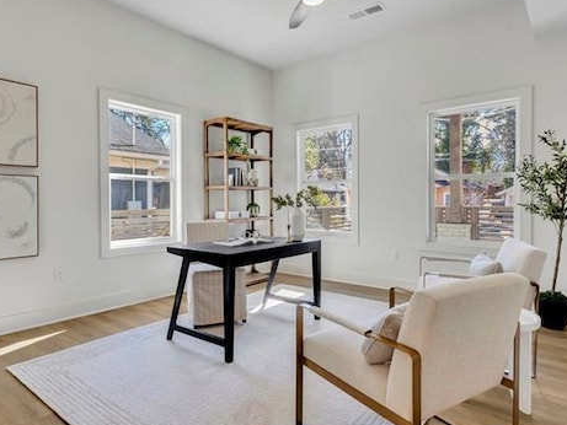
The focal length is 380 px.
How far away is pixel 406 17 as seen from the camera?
4092 mm

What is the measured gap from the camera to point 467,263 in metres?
3.95

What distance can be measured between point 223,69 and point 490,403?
456 cm

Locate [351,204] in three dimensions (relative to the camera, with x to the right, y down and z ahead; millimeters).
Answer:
(889, -110, 5048)

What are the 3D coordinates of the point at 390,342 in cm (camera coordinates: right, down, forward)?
(38, 46, 137)

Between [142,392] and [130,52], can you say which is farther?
[130,52]

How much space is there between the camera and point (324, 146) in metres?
5.35

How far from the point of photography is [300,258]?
5.54m

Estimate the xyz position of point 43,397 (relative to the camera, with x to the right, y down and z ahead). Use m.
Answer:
(-1.34, 1.03, 2.08)

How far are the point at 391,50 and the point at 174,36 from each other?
2.61 meters

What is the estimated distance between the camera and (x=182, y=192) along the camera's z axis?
4.57 metres

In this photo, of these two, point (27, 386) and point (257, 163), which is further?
point (257, 163)

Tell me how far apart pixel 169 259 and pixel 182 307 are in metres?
0.78

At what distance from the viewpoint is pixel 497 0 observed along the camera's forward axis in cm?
379

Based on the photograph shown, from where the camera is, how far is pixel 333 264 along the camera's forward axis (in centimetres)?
514

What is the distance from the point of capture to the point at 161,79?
14.0 ft

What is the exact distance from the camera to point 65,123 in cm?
346

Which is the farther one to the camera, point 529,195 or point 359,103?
point 359,103

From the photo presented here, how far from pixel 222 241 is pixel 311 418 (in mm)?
1762

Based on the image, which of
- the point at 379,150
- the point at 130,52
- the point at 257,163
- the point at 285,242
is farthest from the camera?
the point at 257,163

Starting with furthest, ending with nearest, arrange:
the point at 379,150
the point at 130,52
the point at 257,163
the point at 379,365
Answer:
the point at 257,163 > the point at 379,150 > the point at 130,52 > the point at 379,365

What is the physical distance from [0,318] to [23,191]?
107 centimetres

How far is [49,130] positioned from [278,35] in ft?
9.01
